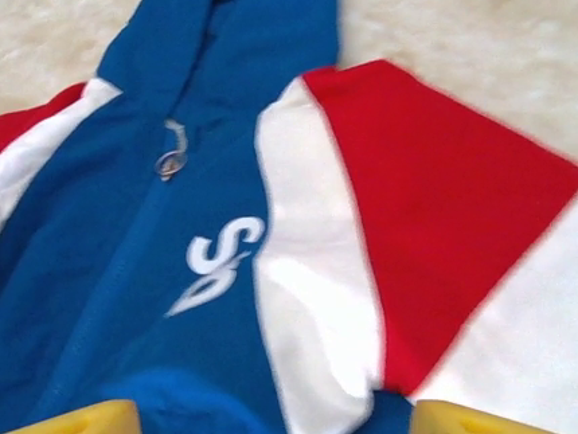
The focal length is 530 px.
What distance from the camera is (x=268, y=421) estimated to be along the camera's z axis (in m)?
0.216

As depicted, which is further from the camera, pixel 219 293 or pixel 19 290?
pixel 19 290

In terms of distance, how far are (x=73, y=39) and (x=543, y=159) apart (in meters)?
0.400

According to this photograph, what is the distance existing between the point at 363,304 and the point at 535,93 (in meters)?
0.208

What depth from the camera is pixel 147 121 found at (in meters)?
0.373

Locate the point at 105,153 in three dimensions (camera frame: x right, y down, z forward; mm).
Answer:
(-123, -42, 352)

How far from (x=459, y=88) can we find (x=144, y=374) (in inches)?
10.86

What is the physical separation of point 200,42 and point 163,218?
0.512 feet

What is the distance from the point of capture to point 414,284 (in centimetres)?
26.5

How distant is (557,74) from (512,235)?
148 mm

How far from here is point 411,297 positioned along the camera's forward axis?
10.17 inches

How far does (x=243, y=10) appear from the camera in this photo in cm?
39.3

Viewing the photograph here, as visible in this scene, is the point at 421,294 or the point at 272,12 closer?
the point at 421,294

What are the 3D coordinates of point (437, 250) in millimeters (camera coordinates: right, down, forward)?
(76, 17, 274)

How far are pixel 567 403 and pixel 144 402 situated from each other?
0.616ft

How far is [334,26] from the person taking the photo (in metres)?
0.378

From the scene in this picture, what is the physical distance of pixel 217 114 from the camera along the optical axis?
37.5 centimetres

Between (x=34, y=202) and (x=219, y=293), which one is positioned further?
(x=34, y=202)

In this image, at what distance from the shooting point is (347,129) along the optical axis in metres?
0.315

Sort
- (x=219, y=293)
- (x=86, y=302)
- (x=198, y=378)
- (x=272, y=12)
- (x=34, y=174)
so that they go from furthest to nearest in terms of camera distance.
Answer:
(x=272, y=12), (x=34, y=174), (x=86, y=302), (x=219, y=293), (x=198, y=378)

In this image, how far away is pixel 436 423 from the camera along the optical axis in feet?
0.264

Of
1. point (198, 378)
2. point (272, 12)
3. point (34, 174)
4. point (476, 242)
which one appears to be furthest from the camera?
point (272, 12)

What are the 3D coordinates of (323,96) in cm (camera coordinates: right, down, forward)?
(2.1, -7.5, 33.3)
